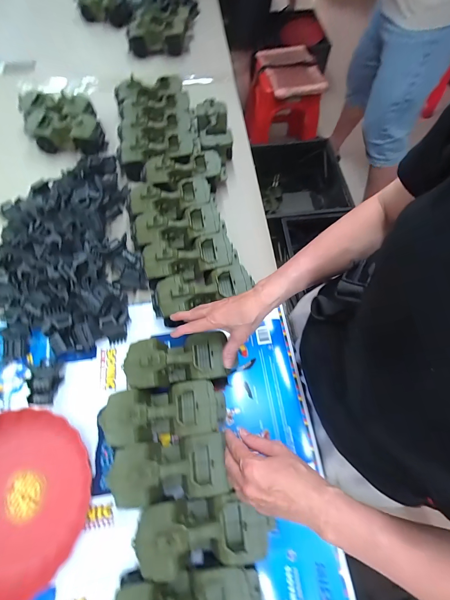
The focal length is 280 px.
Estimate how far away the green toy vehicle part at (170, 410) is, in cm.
46.2
